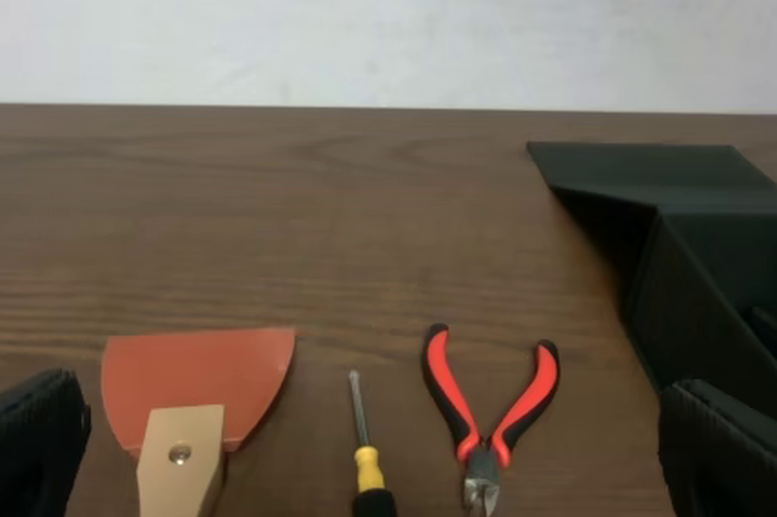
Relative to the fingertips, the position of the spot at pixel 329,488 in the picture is lower.
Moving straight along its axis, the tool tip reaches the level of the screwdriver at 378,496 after 9 centimeters.
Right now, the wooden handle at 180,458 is 20 centimeters from the gripper tips.
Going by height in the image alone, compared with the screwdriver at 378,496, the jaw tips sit higher.
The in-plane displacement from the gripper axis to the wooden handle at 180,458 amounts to 9 centimeters left and 14 centimeters down.
